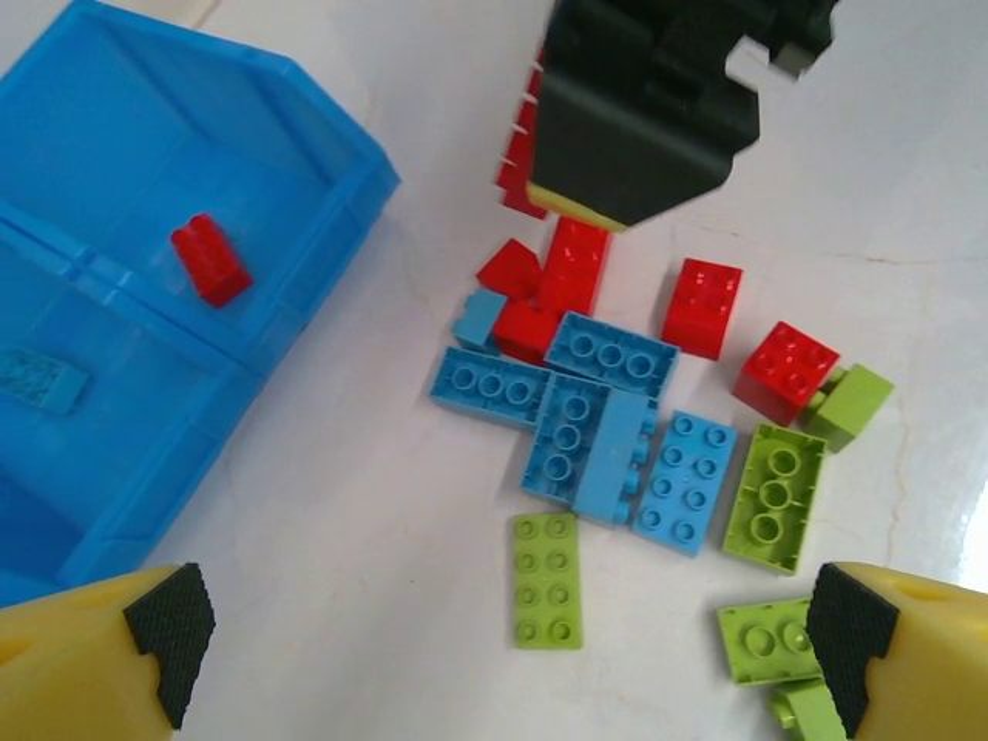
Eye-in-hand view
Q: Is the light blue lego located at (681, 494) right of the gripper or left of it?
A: right
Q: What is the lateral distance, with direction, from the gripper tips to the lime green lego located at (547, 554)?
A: 23 mm to the right
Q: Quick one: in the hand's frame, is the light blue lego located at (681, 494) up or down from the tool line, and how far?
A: 106 mm down
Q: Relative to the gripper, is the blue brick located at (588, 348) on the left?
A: no
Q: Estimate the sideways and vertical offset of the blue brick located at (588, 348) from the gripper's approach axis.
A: 48 mm to the right / 60 mm down
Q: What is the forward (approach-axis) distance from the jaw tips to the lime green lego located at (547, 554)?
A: approximately 163 mm
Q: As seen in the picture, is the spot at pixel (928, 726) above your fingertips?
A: no
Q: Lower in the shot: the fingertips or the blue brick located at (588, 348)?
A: the fingertips
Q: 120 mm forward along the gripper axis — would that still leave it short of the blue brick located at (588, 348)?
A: yes
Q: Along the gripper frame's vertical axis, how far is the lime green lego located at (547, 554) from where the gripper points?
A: 141 mm down
